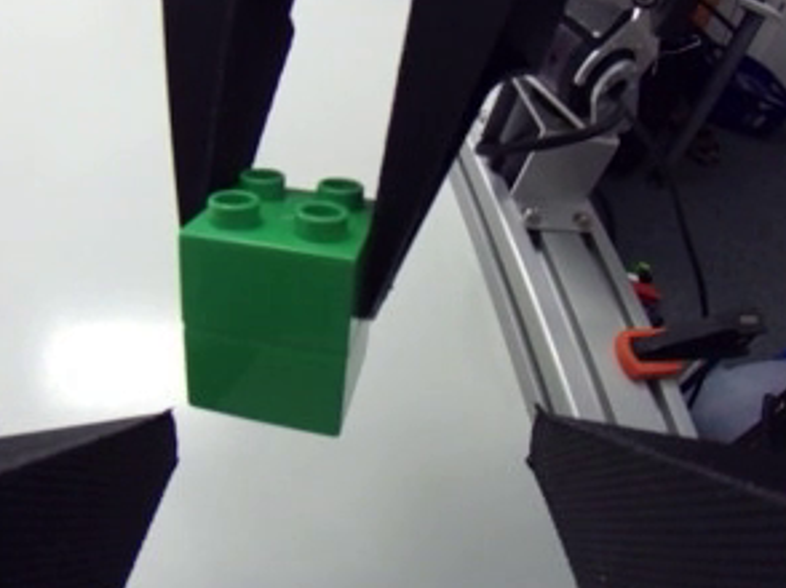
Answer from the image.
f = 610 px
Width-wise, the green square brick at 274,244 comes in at 0.03 meters.
